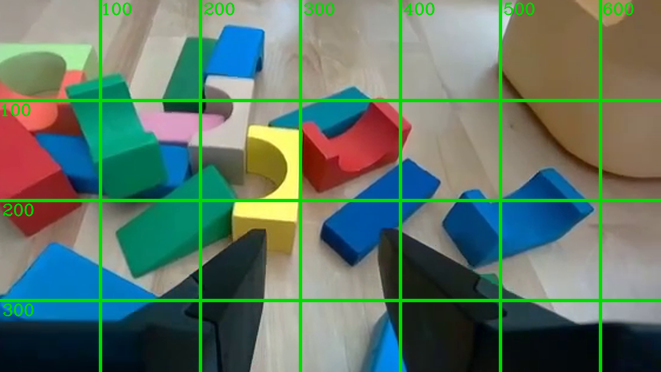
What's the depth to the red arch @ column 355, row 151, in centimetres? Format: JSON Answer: {"result_cm": 23.1}
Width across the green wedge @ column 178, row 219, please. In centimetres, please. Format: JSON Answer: {"result_cm": 3.2}
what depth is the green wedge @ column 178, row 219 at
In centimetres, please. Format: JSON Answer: {"result_cm": 18.5}
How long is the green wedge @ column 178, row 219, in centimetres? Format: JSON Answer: {"result_cm": 6.0}
